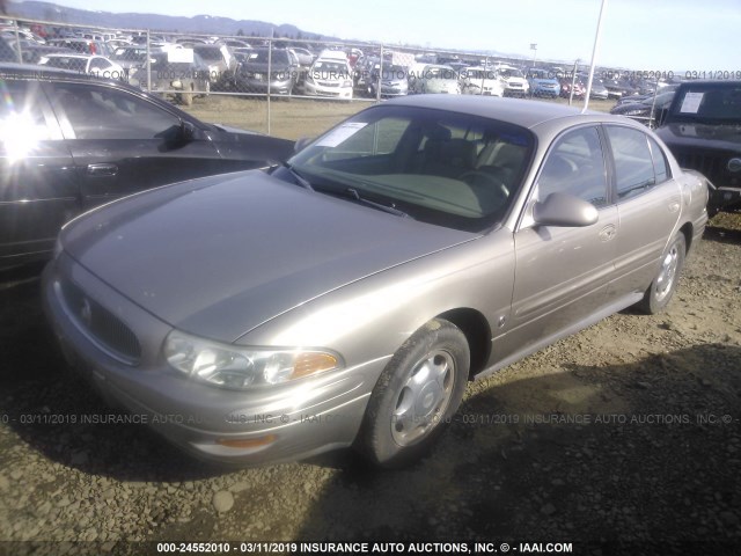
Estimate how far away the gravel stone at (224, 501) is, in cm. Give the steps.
Endpoints: (223, 490), (223, 513)
Physical size ~ 9.7 cm
Apparent size = 513 - 490 = 23 px
Focal length ~ 610 px
Distance from the camera = focal length * physical size / apparent size = 610 * 9.7 / 23 = 257.3 cm
